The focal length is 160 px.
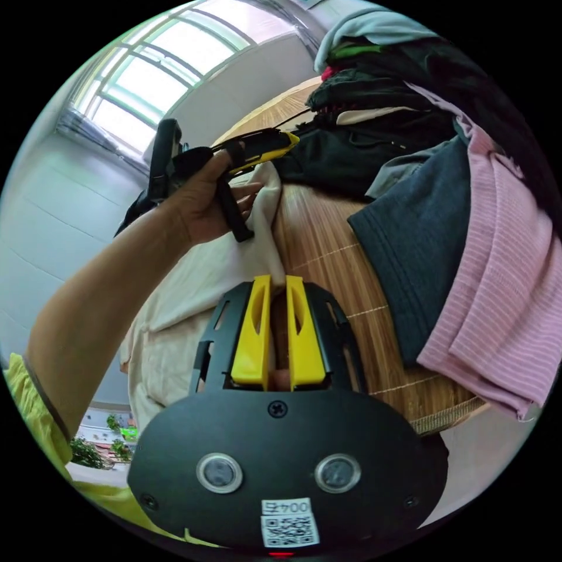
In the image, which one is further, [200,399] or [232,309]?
[232,309]

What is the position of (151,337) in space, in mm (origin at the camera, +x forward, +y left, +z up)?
(301, 308, -130)

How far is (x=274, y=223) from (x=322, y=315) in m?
0.151

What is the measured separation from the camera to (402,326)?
0.280 feet

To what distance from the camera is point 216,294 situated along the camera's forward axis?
0.180 m

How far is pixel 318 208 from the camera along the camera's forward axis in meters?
0.170

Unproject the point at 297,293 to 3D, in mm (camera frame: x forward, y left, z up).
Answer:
(101, -10, -8)

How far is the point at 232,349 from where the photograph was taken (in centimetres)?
6.8

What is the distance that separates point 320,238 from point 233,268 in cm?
10.3

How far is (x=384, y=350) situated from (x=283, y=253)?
13.1 cm

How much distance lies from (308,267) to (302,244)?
0.029m

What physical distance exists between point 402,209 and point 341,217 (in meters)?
0.062

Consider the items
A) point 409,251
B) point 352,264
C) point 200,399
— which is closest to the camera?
point 200,399

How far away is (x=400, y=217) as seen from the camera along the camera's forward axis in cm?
9.9

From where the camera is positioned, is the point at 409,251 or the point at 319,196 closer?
the point at 409,251

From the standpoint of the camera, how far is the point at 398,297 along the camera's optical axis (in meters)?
0.092

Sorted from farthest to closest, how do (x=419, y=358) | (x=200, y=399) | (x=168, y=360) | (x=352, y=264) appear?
(x=168, y=360)
(x=352, y=264)
(x=419, y=358)
(x=200, y=399)

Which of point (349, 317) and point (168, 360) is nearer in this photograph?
point (349, 317)

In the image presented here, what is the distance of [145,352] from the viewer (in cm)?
30.4

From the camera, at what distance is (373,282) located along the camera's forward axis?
0.374 feet

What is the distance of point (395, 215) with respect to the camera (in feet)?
0.334

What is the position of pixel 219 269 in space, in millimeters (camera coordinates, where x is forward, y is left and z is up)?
(202, 79, 15)

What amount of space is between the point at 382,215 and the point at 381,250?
0.031m
